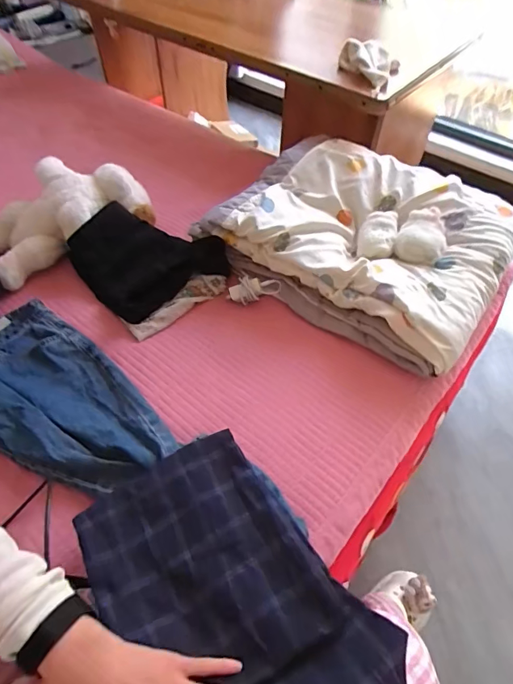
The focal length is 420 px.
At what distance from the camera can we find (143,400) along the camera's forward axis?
680 mm

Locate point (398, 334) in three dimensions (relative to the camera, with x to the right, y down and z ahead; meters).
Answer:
(0.237, -0.013, 0.705)

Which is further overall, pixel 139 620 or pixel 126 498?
pixel 126 498

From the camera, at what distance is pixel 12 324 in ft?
2.598

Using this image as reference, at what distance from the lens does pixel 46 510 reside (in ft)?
1.937

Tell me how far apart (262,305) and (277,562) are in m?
0.481

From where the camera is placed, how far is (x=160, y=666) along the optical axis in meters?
0.389

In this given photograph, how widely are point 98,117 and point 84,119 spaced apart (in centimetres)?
4.2

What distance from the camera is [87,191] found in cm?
86.8

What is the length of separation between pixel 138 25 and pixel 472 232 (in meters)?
1.030

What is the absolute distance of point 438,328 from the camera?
26.60 inches

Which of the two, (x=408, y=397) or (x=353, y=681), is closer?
(x=353, y=681)

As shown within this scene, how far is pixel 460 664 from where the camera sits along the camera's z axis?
96.6cm

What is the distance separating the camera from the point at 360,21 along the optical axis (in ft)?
4.404

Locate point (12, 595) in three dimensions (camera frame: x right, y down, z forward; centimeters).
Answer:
(-21.6, 22.4, 37.2)

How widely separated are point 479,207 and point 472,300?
22.9 centimetres

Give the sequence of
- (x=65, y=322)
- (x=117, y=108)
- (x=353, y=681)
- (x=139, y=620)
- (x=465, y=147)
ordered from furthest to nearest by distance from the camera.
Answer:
(x=465, y=147) > (x=117, y=108) > (x=65, y=322) > (x=139, y=620) > (x=353, y=681)

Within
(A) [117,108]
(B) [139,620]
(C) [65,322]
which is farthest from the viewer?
(A) [117,108]

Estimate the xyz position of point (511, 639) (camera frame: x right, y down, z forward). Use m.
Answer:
(0.589, 0.689, 0.975)

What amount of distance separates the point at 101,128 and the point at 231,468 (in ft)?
3.780

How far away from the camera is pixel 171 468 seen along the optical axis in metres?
0.550

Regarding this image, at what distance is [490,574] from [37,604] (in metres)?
1.050

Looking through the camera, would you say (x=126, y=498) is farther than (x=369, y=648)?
Yes
